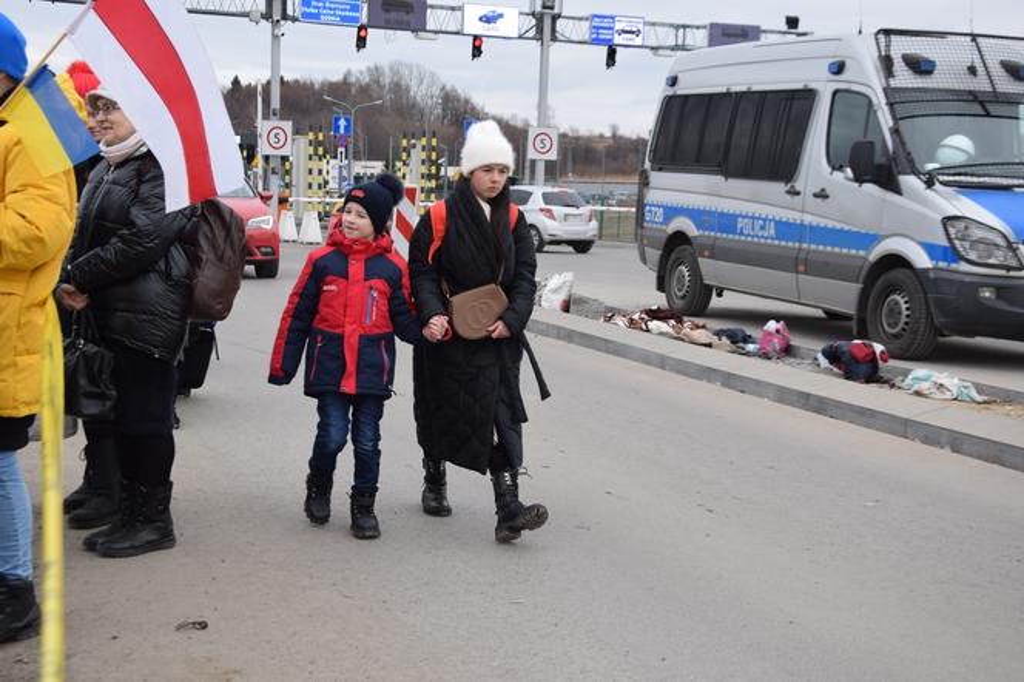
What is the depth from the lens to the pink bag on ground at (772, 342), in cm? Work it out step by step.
Edge pixels: (774, 319), (774, 359)
Actual size parallel to the image plane ≈ 36.7 cm
Size in pixels = 359 - 319 = 40 px
Focal length ≈ 1360 px
Distance from the camera = focal length * actual size / size in pixels = 1360 * 36.7 / 40 = 1247.8 cm
